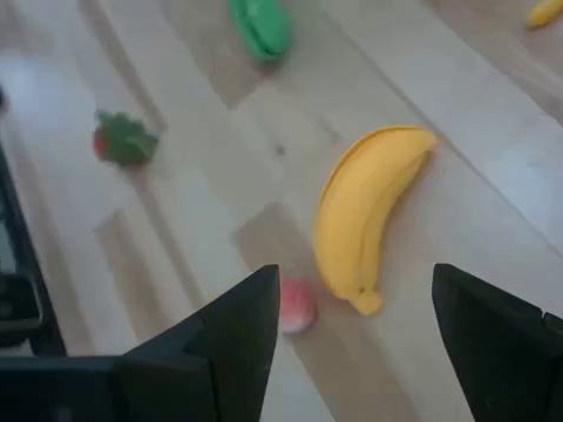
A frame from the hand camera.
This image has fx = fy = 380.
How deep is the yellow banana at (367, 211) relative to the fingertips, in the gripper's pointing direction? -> 7 centimetres more.
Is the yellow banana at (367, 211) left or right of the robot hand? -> That's right.
